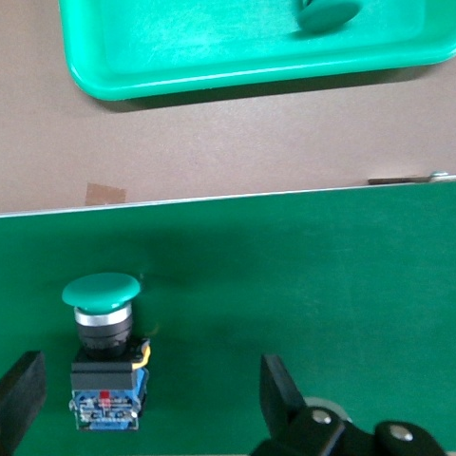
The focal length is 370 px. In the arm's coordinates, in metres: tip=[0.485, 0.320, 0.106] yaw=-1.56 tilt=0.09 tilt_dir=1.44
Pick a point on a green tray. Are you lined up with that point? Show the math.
Green tray: at (130, 47)
Where the gripper would land: (167, 328)
Gap right in the picture ~ -0.031 m
Gap up in the picture ~ 0.176 m
Picture right, in the arm's axes = (cos(yaw), sin(yaw)) = (cos(-1.56), sin(-1.56)) = (0.011, -1.000)
Picture up, in the arm's axes = (-sin(yaw), cos(yaw)) = (1.000, 0.011)
Move = gap right * picture right + gap up * picture up = -0.031 * (0.011, -1.000) + 0.176 * (1.000, 0.011) = (0.176, 0.033) m
New position = tip + move = (0.485, 0.320) + (0.176, 0.033) = (0.661, 0.353) m
Length of the move = sqrt(0.176**2 + 0.033**2) = 0.179 m
Lined up (within 0.02 m)? 0.179 >= 0.02, so no
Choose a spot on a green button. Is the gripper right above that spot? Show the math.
Green button: at (98, 294)
Where the gripper would land: (167, 328)
Gap right in the picture ~ -0.031 m
Gap up in the picture ~ 0.026 m
Picture right, in the arm's axes = (cos(yaw), sin(yaw)) = (cos(-1.56), sin(-1.56)) = (0.011, -1.000)
Picture up, in the arm's axes = (-sin(yaw), cos(yaw)) = (1.000, 0.011)
Move = gap right * picture right + gap up * picture up = -0.031 * (0.011, -1.000) + 0.026 * (1.000, 0.011) = (0.026, 0.031) m
New position = tip + move = (0.485, 0.320) + (0.026, 0.031) = (0.511, 0.351) m
Length of the move = sqrt(0.026**2 + 0.031**2) = 0.040 m
Lined up (within 0.02 m)? 0.040 >= 0.02, so no
